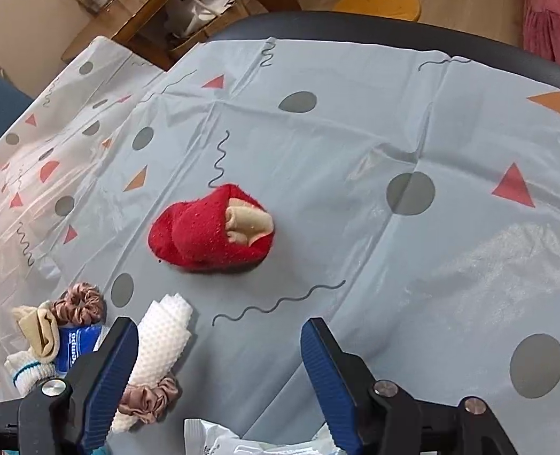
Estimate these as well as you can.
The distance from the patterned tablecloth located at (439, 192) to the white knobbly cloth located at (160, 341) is 189 millimetres.
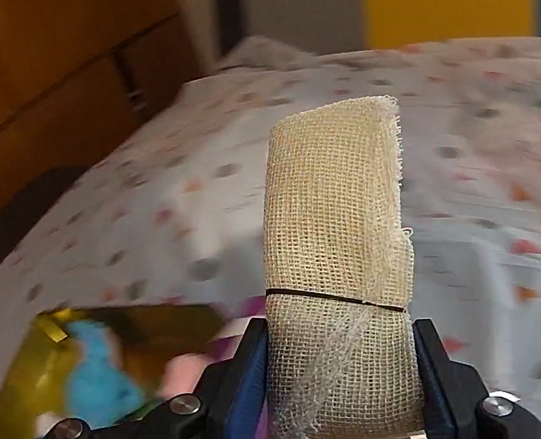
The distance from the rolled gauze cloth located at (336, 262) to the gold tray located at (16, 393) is 460 millimetres.
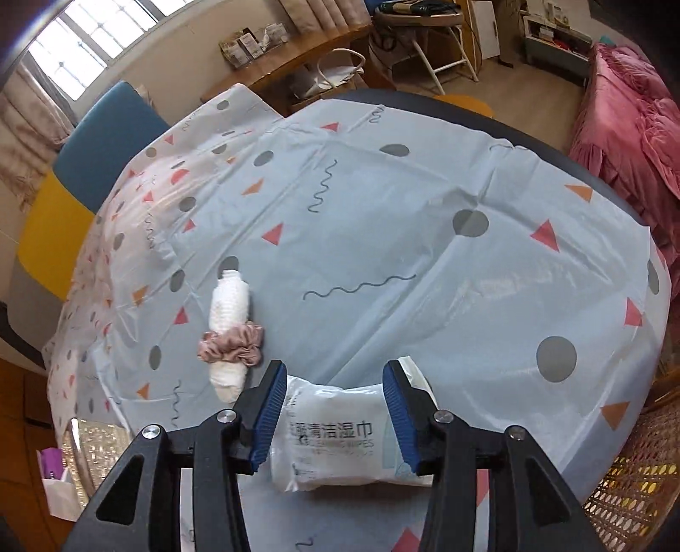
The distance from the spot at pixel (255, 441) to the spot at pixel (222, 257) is 244 millimetres.
